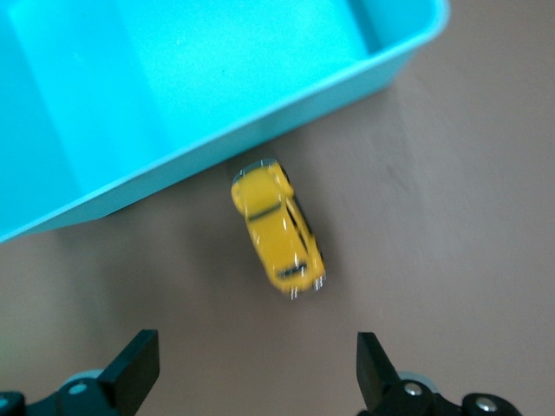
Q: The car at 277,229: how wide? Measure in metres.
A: I'd put it at 0.047 m.
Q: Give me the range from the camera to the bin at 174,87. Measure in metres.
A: Roughly 0.297 m.
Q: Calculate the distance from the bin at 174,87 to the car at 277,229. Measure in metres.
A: About 0.159 m, straight-line.
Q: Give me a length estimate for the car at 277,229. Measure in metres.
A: It's 0.111 m long.
